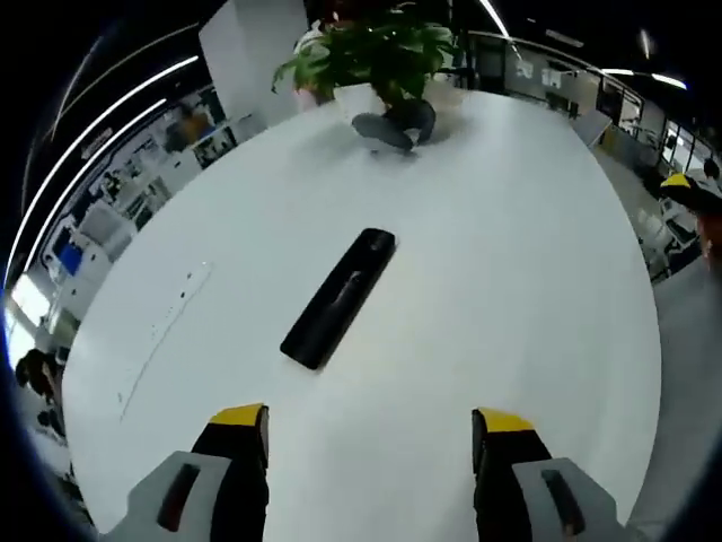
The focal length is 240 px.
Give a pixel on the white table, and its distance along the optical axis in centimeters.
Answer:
(496, 260), 21.7 centimeters

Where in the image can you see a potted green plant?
(378,51)

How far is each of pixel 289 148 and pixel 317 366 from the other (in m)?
0.55

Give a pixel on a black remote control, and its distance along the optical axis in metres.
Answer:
(339, 298), 0.204 metres

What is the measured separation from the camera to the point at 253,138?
0.69m

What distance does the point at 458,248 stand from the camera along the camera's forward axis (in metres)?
0.23

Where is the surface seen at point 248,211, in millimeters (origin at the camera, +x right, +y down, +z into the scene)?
(-204, -127, 339)

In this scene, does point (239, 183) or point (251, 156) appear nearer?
point (239, 183)

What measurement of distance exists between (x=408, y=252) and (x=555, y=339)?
0.17 metres

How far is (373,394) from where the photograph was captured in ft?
0.54

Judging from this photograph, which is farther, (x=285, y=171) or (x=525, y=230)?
(x=285, y=171)

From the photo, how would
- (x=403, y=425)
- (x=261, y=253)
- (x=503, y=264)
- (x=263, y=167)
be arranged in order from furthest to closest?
(x=263, y=167) > (x=261, y=253) > (x=503, y=264) > (x=403, y=425)

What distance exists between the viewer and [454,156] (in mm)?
354

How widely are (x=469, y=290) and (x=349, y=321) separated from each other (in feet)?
0.36

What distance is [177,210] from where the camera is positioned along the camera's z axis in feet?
1.47

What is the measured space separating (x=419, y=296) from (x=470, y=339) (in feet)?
0.19

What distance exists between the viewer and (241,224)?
320mm

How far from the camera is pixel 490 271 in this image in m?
0.21

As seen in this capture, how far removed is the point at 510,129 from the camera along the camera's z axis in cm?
45.3

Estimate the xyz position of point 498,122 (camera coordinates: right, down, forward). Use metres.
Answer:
(0.356, -0.475, 0.487)
